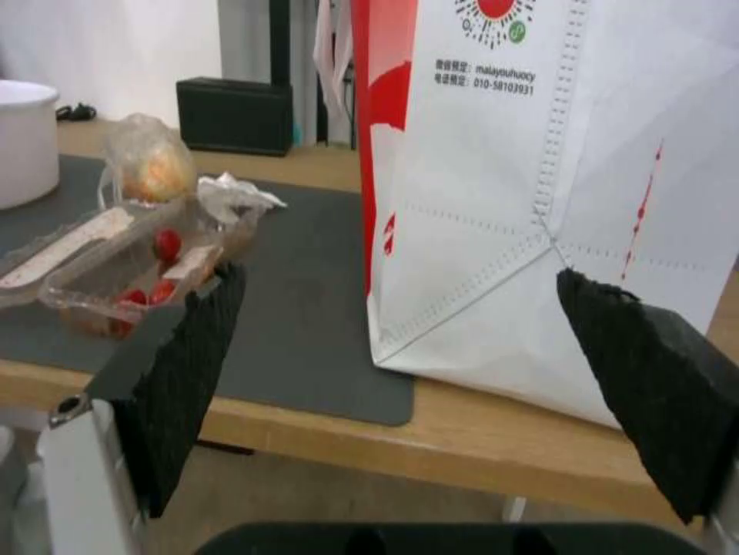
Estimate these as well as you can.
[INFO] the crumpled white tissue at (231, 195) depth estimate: 47 centimetres.
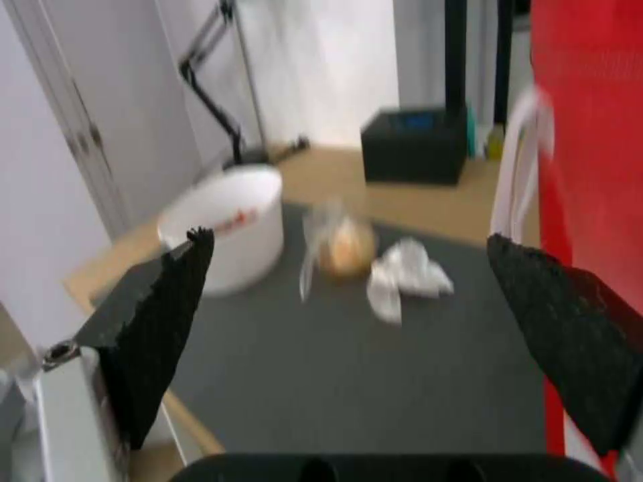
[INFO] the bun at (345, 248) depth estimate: 51 centimetres.
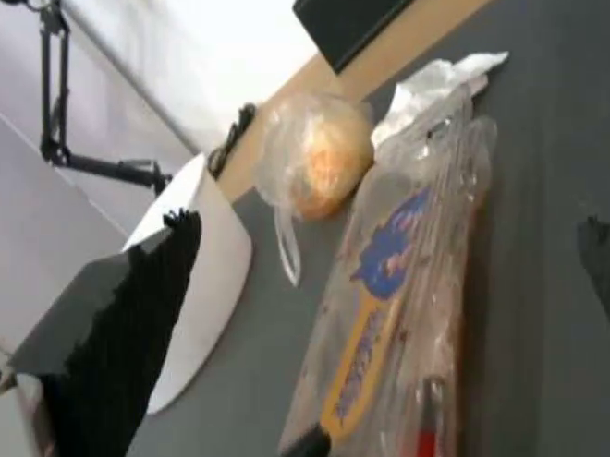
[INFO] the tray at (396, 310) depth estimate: 21 centimetres.
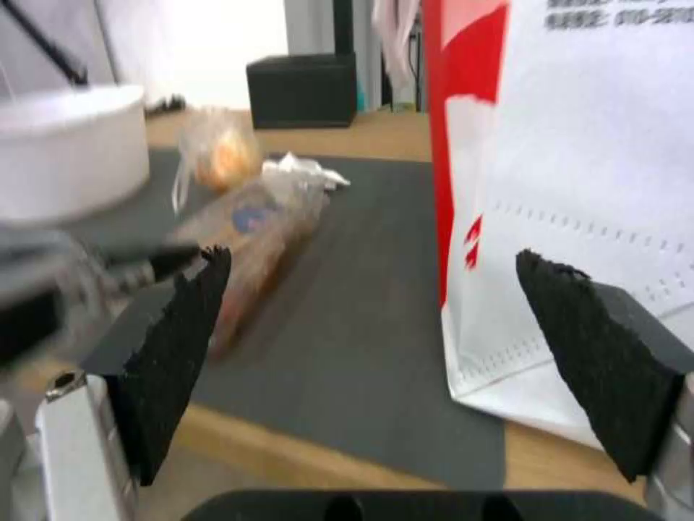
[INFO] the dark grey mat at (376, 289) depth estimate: 31 centimetres.
